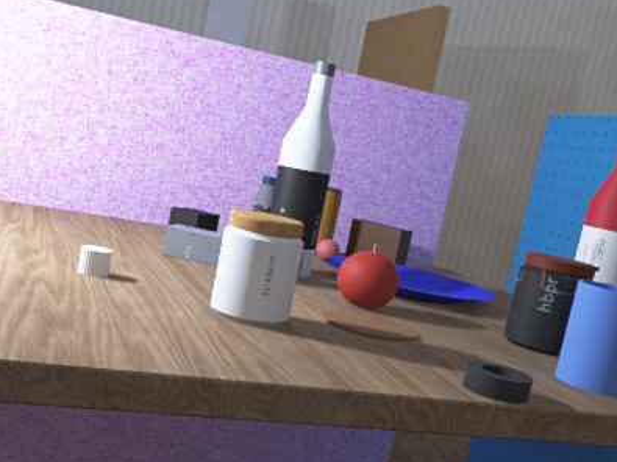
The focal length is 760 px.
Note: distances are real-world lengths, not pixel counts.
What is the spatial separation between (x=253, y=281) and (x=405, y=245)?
71.7 centimetres

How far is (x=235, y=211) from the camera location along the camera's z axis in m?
0.742

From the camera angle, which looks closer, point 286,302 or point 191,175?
point 286,302

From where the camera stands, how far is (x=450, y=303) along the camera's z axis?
3.601ft

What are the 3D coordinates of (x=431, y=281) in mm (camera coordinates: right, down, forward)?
(199, 83, 1239)

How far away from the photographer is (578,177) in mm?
1490

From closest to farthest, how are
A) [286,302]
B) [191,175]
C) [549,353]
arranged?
[286,302], [549,353], [191,175]

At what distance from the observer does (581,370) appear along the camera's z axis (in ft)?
2.453

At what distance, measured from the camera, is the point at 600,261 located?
41.61 inches

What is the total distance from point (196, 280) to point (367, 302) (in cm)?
20.7

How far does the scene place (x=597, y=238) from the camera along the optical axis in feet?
3.481

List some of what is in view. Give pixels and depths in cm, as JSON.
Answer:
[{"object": "jar", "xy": [544, 302], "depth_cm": 87.6}, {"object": "cap", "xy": [94, 261], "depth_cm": 80.4}, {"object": "block", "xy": [380, 236], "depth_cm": 139.9}]

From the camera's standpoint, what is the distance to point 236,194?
4.881 ft

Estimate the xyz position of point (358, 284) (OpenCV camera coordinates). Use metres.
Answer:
(0.059, 0.065, 0.910)

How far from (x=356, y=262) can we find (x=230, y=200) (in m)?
0.612

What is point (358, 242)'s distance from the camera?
142.4 cm

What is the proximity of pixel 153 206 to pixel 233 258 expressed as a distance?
746mm
